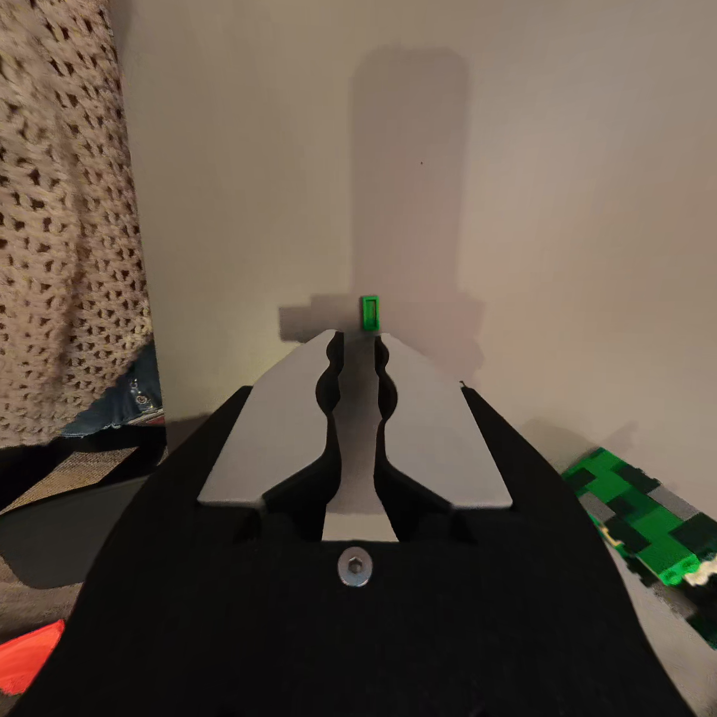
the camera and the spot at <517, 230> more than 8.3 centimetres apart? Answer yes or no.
Yes
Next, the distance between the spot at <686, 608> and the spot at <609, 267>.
About 16.9 centimetres
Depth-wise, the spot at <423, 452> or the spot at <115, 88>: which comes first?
The spot at <423, 452>
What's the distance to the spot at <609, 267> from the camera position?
About 14.7 centimetres
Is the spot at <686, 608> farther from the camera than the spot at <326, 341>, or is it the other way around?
The spot at <686, 608>
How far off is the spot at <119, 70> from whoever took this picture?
About 11.6 centimetres
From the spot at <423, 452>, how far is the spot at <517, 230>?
About 12.1 centimetres
